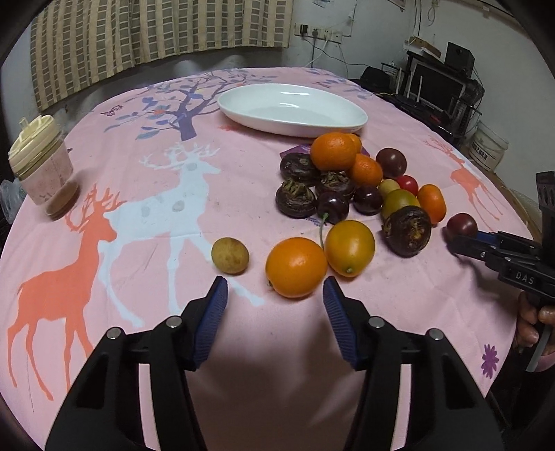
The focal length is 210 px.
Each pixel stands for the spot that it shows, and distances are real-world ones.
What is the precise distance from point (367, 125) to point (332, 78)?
43.6 cm

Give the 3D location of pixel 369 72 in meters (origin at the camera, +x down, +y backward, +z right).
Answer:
(-0.992, -0.991, 0.605)

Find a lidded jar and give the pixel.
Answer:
(42,173)

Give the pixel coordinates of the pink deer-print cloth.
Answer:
(146, 215)

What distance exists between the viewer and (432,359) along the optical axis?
4.8 centimetres

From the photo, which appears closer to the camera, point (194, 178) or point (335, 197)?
point (335, 197)

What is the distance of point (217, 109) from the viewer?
344 mm

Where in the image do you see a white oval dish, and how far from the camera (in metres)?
(291, 108), 0.360 metres

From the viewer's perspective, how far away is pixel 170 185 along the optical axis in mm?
204

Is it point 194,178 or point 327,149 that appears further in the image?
point 194,178

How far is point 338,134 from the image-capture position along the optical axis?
0.603 ft

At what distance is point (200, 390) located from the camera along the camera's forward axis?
0.093 meters

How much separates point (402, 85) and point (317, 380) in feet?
5.695

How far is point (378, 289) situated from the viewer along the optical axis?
0.465 ft

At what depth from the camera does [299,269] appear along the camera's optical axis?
0.121 metres

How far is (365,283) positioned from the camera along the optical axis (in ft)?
0.477

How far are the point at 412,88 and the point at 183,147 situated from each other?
1.632 m

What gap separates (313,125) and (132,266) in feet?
0.794

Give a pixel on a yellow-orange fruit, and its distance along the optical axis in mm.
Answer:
[349, 248], 132 mm

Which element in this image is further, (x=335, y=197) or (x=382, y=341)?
(x=335, y=197)

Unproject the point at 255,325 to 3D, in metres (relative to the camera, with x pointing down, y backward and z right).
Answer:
(0.061, -0.125, -0.012)

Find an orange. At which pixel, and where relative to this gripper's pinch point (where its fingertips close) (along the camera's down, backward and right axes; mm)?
(296,267), offset (-12, 10, 13)

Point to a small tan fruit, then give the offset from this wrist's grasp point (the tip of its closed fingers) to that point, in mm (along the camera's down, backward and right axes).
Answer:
(230, 255), offset (-17, -5, -28)
